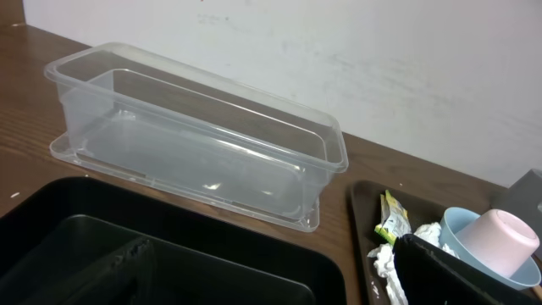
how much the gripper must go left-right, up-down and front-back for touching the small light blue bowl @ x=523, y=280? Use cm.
29.5 cm to the right, 20.3 cm down, 15.3 cm forward

